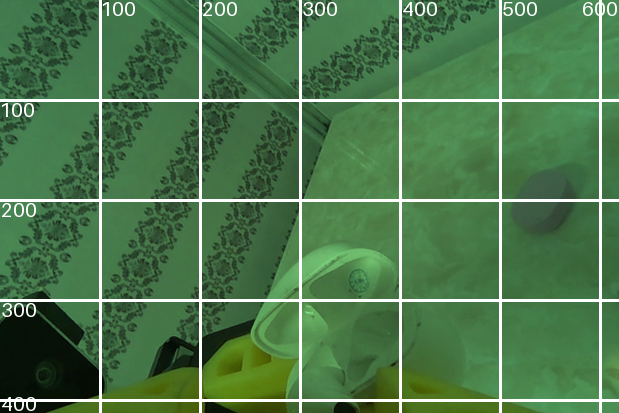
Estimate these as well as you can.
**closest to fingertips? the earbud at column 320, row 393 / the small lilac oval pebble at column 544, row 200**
earbud

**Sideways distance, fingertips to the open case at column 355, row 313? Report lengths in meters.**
right: 0.017

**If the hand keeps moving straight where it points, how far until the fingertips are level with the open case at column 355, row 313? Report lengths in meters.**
0.019

